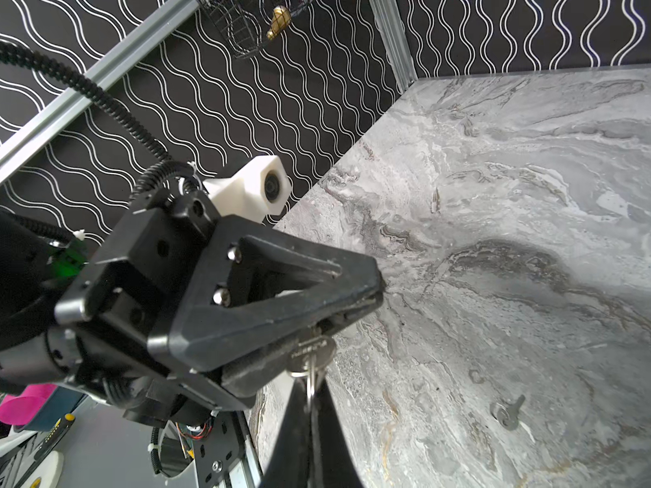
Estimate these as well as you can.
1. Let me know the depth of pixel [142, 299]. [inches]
Close to 3.9 inches.
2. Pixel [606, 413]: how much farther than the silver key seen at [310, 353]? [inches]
by 4.3 inches
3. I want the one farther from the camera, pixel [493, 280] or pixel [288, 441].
Pixel [493, 280] is the more distant one.
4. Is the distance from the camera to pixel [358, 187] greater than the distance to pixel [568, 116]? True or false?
True.
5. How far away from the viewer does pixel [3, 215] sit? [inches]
About 4.5 inches from the camera.
